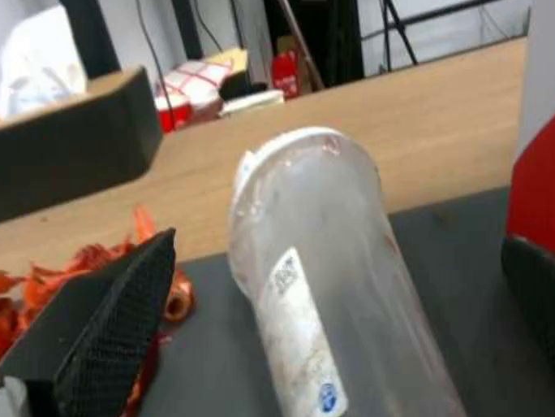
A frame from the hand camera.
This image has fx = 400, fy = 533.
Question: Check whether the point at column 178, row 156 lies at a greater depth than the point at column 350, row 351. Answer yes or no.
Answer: Yes

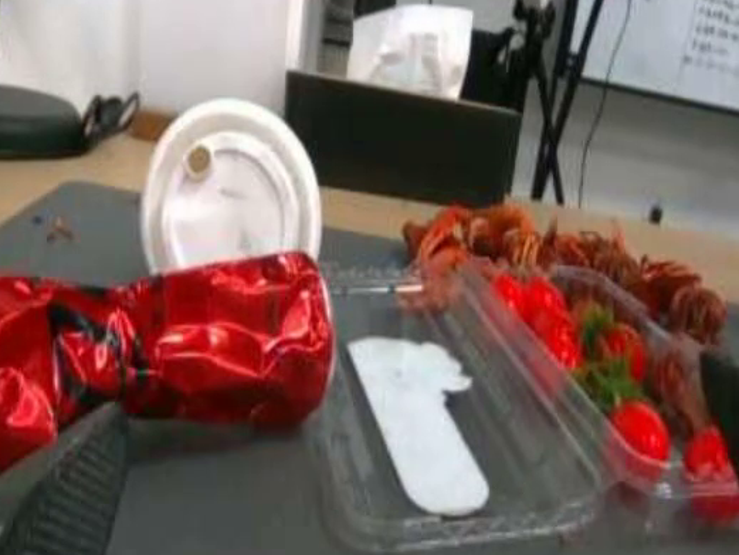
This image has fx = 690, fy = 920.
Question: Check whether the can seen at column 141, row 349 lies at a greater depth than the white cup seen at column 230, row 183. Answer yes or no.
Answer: No

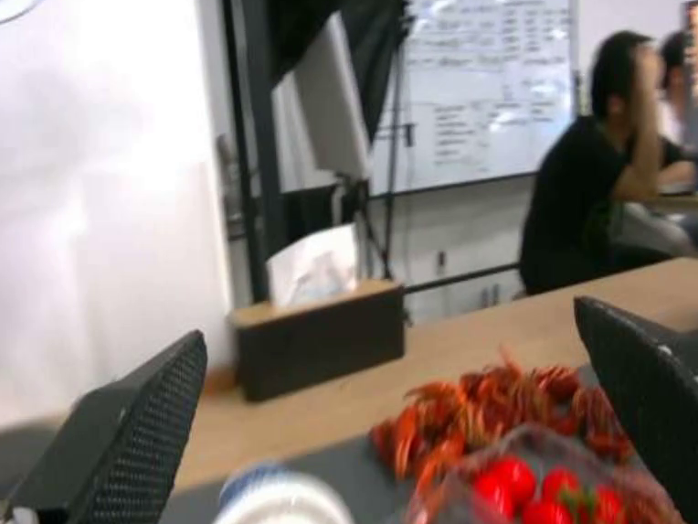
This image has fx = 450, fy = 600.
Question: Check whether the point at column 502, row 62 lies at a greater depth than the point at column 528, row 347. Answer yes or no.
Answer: Yes

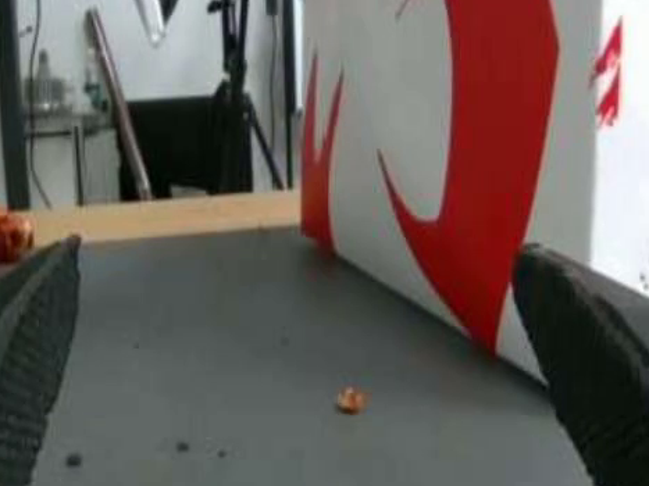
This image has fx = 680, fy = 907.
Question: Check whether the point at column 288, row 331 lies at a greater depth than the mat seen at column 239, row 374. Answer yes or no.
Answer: Yes

